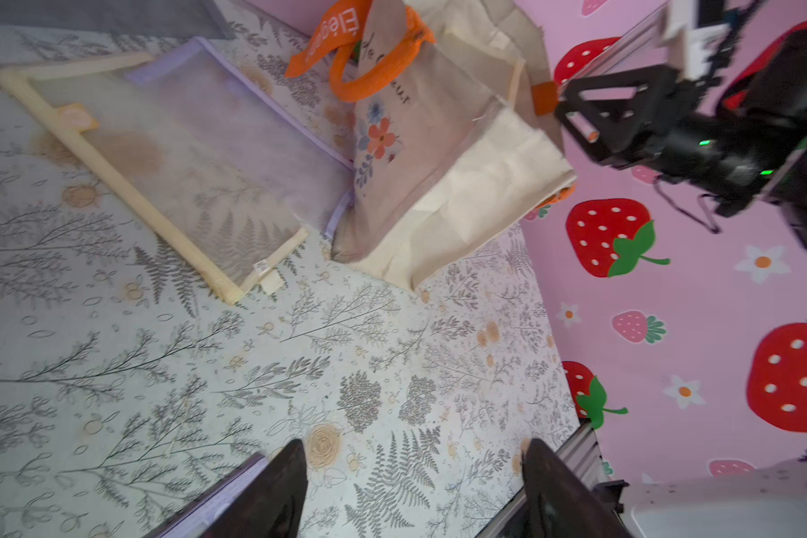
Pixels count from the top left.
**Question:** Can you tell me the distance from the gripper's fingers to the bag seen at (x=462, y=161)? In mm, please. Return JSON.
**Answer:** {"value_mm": 238}

